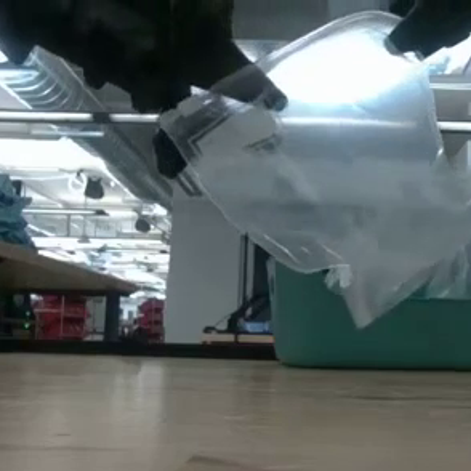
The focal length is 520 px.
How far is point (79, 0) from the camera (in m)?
0.35
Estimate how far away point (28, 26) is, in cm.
36.6
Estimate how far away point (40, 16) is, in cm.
35.8
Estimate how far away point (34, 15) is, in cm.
35.9
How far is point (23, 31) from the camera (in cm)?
37.3
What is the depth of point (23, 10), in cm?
36.0
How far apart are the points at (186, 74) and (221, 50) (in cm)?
3.2
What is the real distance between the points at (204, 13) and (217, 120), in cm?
7.6
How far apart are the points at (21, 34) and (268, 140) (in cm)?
19.5
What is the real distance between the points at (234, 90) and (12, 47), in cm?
17.9
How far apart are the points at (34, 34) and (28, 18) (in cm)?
1.1
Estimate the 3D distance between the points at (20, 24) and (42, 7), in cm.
2.7
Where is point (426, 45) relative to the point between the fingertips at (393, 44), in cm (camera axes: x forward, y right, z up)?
1.0, 2.6, 0.4
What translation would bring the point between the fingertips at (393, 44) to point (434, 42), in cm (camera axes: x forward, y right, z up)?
0.7, 3.1, 0.4
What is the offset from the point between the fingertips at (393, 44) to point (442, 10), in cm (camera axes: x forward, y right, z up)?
-0.6, 3.3, 2.1
